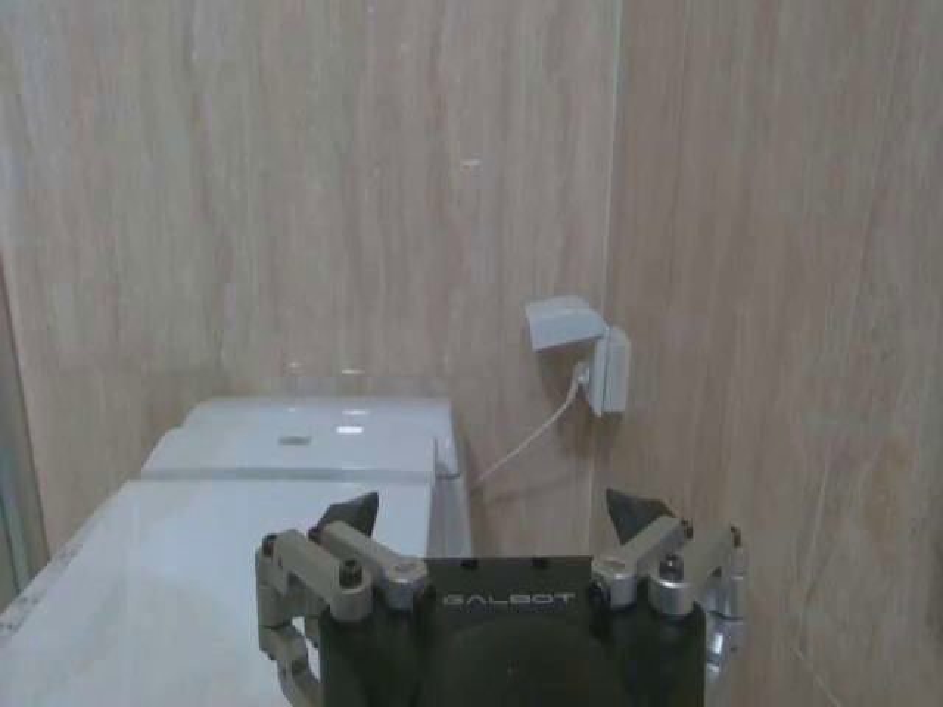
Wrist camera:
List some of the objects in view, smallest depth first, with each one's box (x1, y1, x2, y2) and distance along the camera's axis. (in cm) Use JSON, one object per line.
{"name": "white toilet", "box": [0, 398, 473, 707], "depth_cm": 48.0}
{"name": "white power cord", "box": [472, 364, 589, 493], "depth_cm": 78.4}

